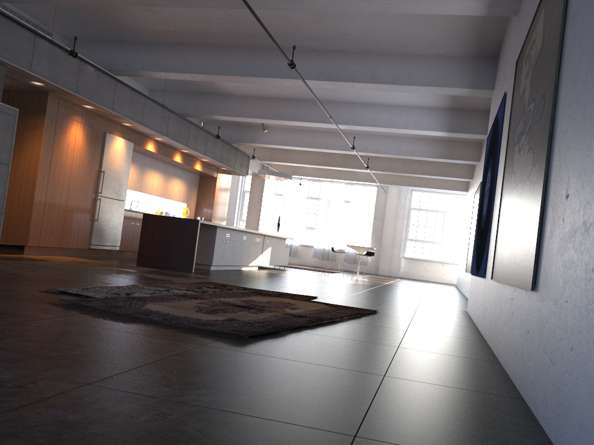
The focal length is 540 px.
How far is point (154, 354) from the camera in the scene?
9.50ft

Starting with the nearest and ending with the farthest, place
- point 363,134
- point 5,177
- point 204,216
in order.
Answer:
point 5,177
point 363,134
point 204,216

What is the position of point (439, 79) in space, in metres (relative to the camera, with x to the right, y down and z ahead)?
(2.26, -2.26, 8.50)

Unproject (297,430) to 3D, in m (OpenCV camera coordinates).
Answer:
(0.00, 0.75, 1.92)

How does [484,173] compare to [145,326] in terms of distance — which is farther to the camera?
[484,173]

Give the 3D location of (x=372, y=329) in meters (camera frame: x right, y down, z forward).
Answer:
(0.69, 0.98, 4.87)

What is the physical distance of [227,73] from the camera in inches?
371

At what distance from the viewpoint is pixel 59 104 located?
943cm

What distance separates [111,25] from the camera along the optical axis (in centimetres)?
926

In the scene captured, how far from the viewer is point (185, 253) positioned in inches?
393

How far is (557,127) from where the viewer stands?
2.79 m

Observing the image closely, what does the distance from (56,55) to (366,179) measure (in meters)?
13.4

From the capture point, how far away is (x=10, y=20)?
302 inches

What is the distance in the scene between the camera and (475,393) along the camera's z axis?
9.19 feet

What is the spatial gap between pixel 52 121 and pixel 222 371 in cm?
797

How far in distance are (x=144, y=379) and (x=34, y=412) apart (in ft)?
1.95

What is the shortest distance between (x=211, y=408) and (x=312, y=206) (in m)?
21.7

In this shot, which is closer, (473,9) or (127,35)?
(473,9)

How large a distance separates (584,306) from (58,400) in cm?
193

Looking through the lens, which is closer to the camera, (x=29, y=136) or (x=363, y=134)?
(x=29, y=136)

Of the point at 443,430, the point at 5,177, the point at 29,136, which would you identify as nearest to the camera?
the point at 443,430

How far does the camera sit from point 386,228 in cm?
2259

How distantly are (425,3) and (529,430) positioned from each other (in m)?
4.90
